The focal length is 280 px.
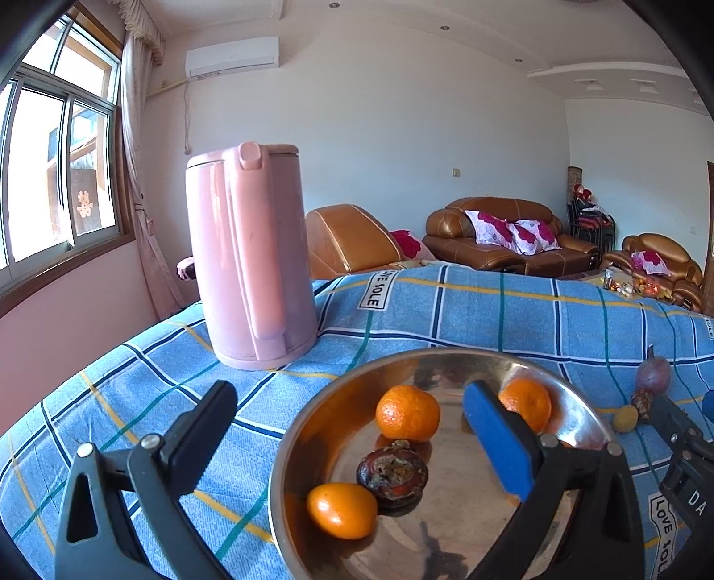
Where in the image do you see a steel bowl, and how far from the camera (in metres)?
[308,419], 0.171 metres

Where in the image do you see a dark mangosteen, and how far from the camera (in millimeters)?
(392, 473), 137 millimeters

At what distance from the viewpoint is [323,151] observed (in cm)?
206.6

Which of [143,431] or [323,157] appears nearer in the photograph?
[143,431]

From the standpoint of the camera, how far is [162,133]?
61.74 inches

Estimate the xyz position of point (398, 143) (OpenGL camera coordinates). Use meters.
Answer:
(0.461, 1.506, -2.204)

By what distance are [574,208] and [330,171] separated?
3.384 metres

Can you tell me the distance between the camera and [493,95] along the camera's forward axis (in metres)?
2.189

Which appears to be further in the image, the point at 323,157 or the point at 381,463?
the point at 323,157

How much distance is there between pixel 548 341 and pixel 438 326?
13.9 centimetres

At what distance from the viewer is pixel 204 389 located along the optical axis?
0.241m

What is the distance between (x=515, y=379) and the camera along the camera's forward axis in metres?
0.199

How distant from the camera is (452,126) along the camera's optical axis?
7.382ft

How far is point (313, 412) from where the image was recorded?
0.578ft

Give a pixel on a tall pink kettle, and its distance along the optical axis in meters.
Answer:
(250, 258), 0.180 meters

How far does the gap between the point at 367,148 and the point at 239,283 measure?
2.375 m

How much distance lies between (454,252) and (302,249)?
2079 mm

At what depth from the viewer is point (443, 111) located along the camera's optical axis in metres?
2.166

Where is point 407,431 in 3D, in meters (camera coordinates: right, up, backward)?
(0.038, -0.082, -0.162)

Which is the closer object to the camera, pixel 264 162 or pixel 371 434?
pixel 264 162
